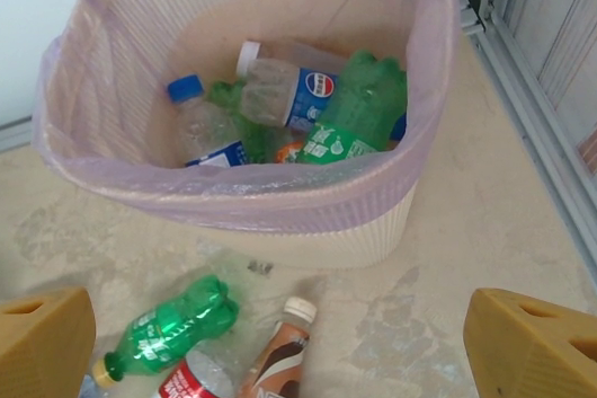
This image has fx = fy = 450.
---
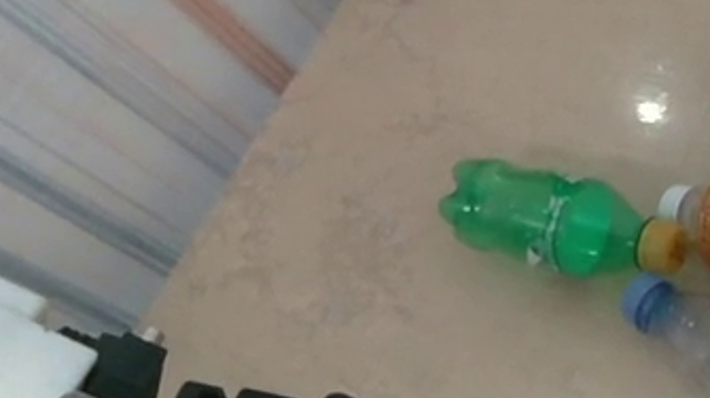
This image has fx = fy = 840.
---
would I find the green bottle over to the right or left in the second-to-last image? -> left
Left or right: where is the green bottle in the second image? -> right
